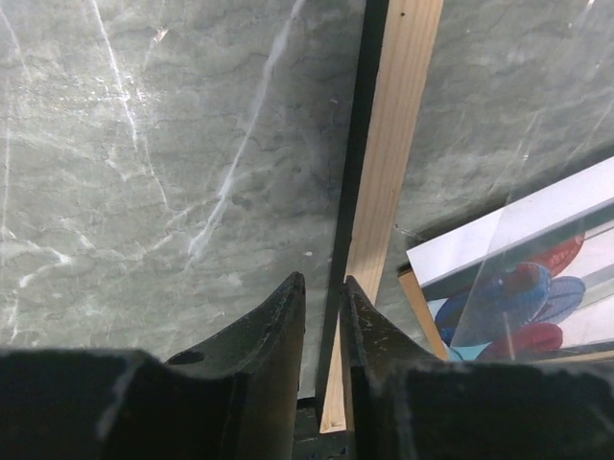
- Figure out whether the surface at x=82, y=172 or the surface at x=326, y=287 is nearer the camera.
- The surface at x=82, y=172.
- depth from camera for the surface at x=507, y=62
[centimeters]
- Approx. 14.1 cm.
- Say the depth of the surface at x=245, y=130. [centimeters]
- Approx. 14.2 cm.
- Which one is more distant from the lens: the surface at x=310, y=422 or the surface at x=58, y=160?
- The surface at x=310, y=422.
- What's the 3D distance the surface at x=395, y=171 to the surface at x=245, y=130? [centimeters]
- Approx. 5.4 cm.
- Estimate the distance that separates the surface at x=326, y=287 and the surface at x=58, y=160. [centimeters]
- Approx. 11.7 cm.
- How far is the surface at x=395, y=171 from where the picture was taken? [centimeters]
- Approx. 14.4 cm.
